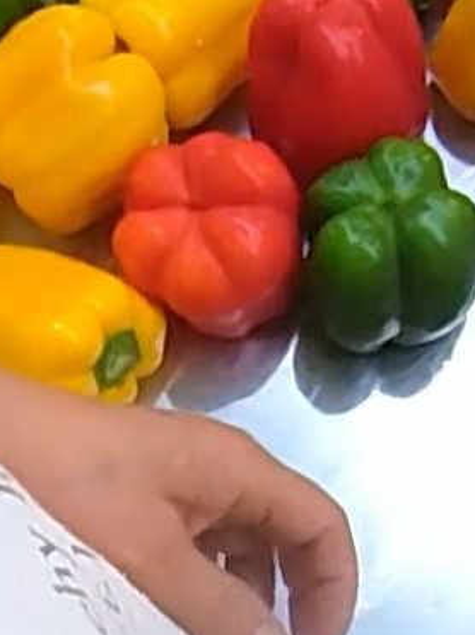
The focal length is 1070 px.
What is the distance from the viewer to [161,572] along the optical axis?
1.044 feet

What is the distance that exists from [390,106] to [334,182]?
5.4cm

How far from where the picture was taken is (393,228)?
1.513 ft

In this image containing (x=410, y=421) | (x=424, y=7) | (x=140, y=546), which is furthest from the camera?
(x=410, y=421)

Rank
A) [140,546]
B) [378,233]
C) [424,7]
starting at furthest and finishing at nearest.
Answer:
[424,7], [378,233], [140,546]

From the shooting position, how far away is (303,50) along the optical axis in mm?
479

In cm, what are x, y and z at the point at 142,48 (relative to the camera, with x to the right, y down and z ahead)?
(-4.3, -12.1, 51.8)

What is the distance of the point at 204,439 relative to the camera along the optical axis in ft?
1.124

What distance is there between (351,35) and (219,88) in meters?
0.090

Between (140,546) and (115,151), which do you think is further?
(115,151)

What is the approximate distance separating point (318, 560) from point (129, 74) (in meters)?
0.246

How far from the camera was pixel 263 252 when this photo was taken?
1.543ft

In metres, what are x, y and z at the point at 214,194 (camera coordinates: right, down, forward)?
(-0.009, -0.052, 0.480)

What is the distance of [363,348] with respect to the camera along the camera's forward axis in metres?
0.505

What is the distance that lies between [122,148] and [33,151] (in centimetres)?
3.9

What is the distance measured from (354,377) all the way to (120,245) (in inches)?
5.06

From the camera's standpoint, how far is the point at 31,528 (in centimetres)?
24.4

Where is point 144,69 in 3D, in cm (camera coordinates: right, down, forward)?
(-4.1, -10.9, 50.3)

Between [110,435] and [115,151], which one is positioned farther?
[115,151]

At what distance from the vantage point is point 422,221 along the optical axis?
45.3cm

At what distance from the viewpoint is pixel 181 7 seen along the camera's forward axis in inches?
20.34

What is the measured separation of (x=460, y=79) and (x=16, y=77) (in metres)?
0.207
